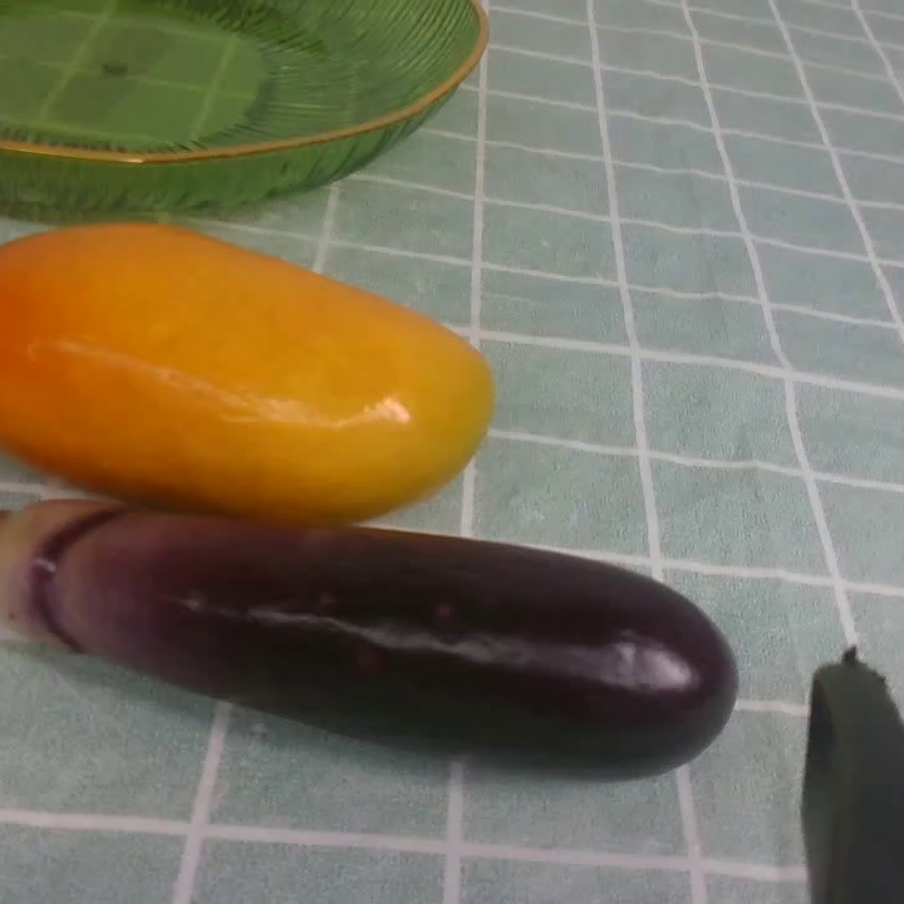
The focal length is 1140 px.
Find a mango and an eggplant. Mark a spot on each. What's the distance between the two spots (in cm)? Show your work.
Mango: at (188, 374), depth ≈ 22.7 cm
Eggplant: at (506, 654), depth ≈ 20.0 cm
Gap in the image plane ≈ 8.2 cm
Depth gap = 22.7 - 20.0 = 2.7 cm
Total distance = sqrt(gap in the image plane^2 + depth gap^2) = sqrt(8.2^2 + 2.7^2) = 8.6 cm
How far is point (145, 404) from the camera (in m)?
0.23
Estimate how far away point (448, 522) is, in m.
0.28
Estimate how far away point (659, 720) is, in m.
0.21
